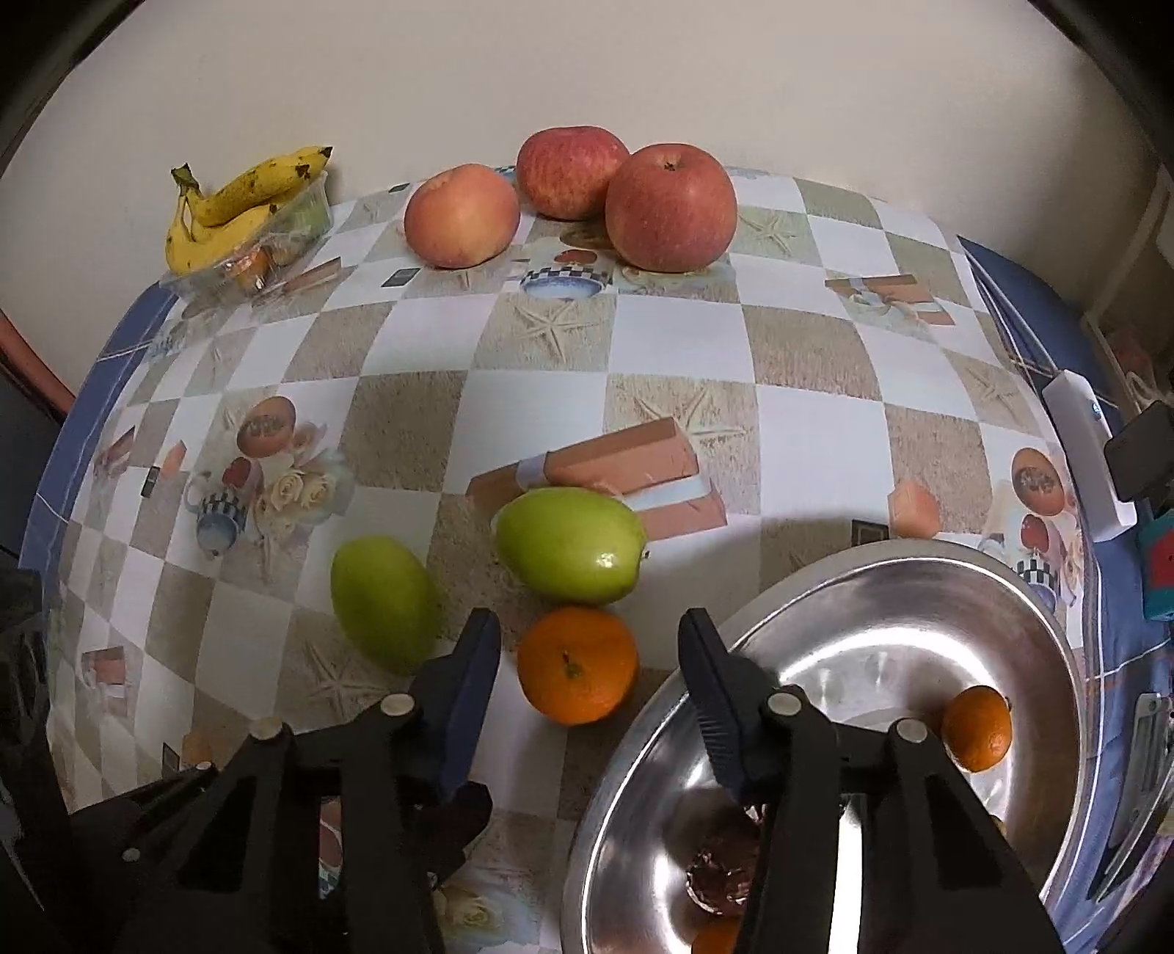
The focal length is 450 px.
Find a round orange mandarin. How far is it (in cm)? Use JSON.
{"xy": [577, 664], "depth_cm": 12.9}
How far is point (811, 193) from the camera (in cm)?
26.3
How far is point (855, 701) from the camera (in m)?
0.141
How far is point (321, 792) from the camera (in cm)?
6.1
